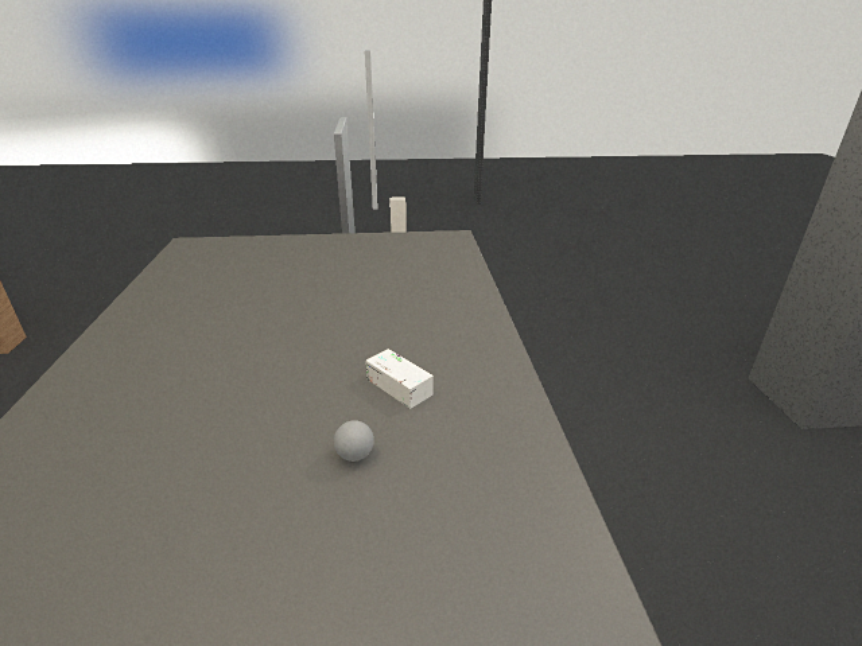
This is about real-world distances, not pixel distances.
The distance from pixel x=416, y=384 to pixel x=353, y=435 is 4.6 inches.
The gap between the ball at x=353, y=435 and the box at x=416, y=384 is 3.0 inches.
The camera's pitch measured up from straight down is 60°.
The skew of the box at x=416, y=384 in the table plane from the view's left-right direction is 45°.
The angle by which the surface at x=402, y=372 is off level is 1°.
